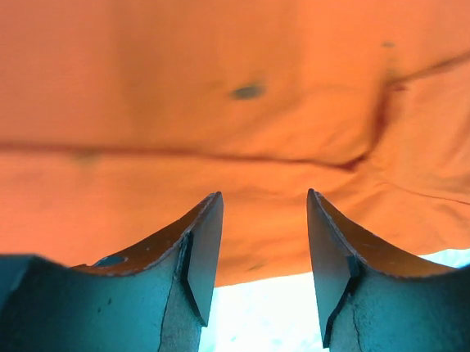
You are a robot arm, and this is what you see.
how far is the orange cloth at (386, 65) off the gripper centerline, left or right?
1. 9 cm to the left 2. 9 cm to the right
2. 9 cm to the right
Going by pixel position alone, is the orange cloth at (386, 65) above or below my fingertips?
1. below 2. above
2. above
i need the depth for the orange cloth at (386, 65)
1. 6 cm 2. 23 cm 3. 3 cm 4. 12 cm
2. 23 cm
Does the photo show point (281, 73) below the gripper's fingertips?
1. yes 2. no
2. no
